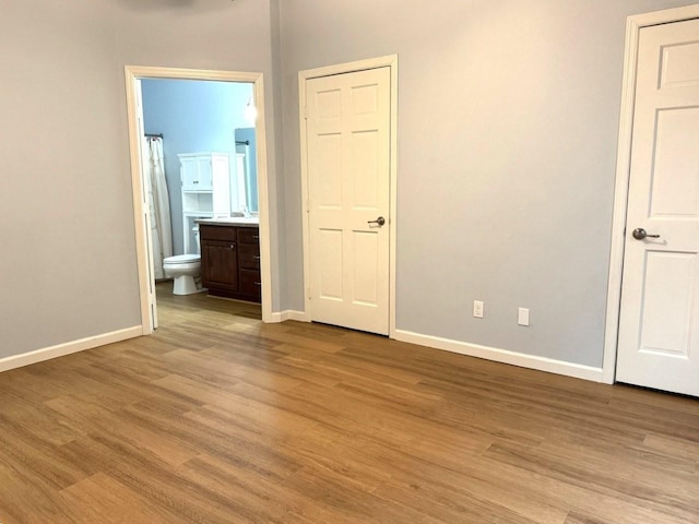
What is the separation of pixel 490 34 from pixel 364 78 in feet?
3.32

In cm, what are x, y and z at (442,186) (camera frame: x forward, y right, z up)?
(364, 67, 55)

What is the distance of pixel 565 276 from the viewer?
322cm

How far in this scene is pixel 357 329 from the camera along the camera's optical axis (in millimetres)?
4277

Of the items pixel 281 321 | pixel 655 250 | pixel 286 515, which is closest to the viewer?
pixel 286 515

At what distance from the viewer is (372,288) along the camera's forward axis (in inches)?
163

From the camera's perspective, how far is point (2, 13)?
3.23 meters

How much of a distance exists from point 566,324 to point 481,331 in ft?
1.92

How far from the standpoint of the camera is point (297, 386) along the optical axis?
3119mm

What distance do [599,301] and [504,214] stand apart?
0.81 metres

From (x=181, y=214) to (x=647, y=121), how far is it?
17.7ft

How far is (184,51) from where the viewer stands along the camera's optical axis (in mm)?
4012

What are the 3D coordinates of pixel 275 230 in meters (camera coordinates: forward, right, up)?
(4.50, -0.66, 0.28)

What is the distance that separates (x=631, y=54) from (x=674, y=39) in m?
0.20

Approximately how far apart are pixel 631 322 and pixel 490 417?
3.58 ft

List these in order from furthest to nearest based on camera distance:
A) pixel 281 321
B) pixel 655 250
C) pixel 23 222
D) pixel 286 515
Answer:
pixel 281 321, pixel 23 222, pixel 655 250, pixel 286 515

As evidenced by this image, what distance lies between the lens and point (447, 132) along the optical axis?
11.7ft

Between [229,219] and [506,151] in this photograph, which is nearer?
[506,151]

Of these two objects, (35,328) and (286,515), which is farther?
(35,328)

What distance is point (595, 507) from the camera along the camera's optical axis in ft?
6.39

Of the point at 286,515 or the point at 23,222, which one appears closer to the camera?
the point at 286,515

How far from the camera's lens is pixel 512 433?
2520mm

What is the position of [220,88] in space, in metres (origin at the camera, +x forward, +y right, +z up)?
(6.24, -1.60, 2.13)
